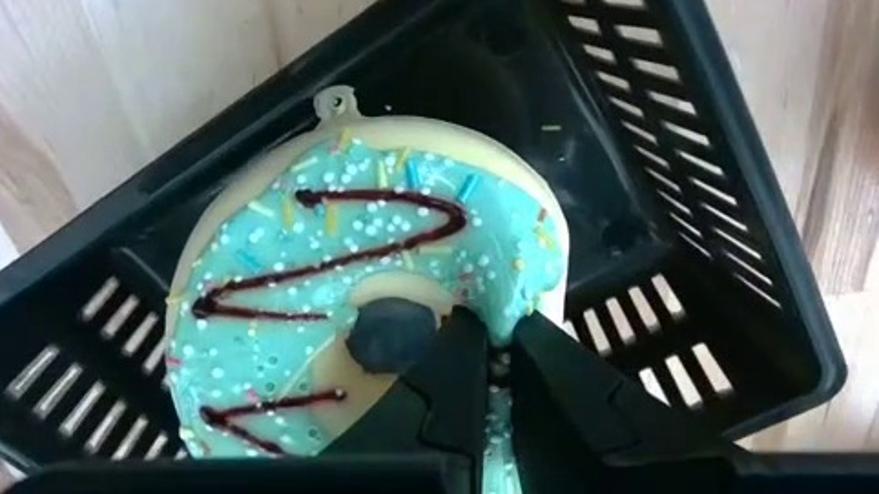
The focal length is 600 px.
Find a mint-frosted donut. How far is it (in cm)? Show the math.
Pixel: (389, 206)
Opposite edges: (168, 356), (520, 163)
Span in the image = √((520 − 168)² + (356 − 163)²) = 401 px
Actual span ≈ 6.5 cm
Distance = focal length × actual span ÷ span in the image = 600 × 6.5 ÷ 401 = 9.7 cm
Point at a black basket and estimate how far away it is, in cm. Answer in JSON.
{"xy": [544, 42], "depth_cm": 13.2}
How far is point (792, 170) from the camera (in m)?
0.15
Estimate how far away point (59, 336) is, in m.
0.13
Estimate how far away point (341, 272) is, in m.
0.10
